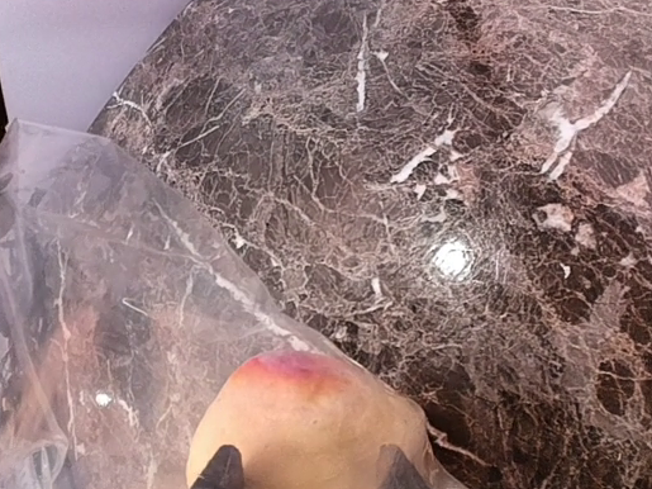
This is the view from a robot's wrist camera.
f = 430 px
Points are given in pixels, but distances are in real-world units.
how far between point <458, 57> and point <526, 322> About 143 millimeters.
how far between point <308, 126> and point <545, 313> About 170 millimeters.
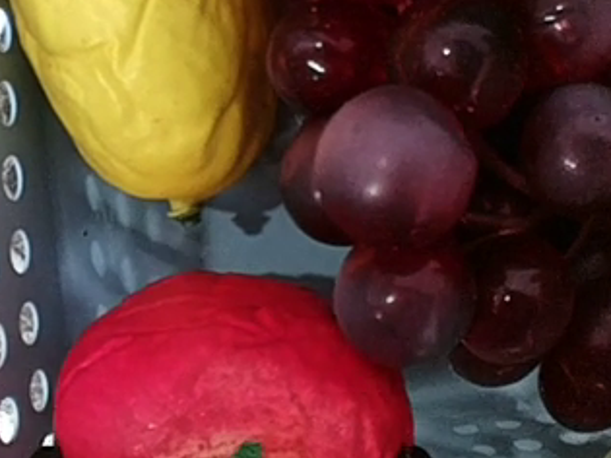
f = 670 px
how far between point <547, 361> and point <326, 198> About 55 millimeters.
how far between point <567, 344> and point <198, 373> About 59 millimeters.
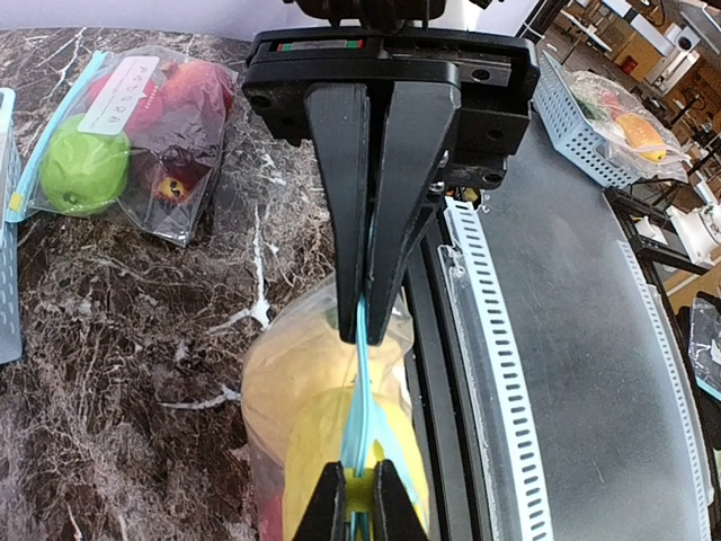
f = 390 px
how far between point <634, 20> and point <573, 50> About 3947 millimeters.
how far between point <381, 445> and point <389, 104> About 100 millimeters.
